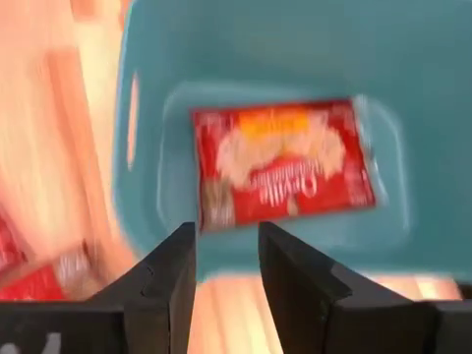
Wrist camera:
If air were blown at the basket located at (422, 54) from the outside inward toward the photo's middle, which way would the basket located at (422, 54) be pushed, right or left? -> left
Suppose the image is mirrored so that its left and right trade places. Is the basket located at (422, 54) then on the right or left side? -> left
